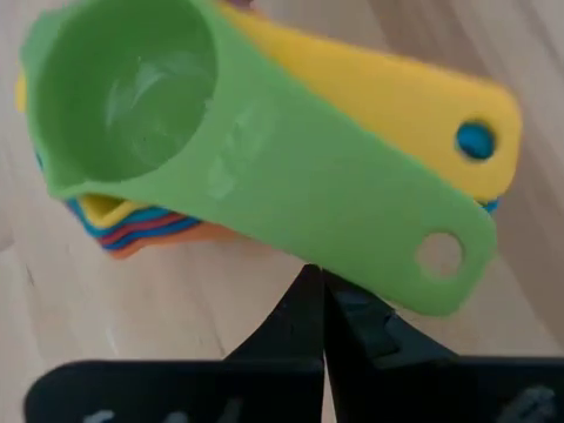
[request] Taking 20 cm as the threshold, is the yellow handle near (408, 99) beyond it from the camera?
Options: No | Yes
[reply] No
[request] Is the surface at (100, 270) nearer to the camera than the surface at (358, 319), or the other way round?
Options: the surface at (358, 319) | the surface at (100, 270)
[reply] the surface at (358, 319)
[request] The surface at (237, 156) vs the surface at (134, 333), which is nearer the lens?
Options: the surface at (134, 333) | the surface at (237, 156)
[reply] the surface at (237, 156)
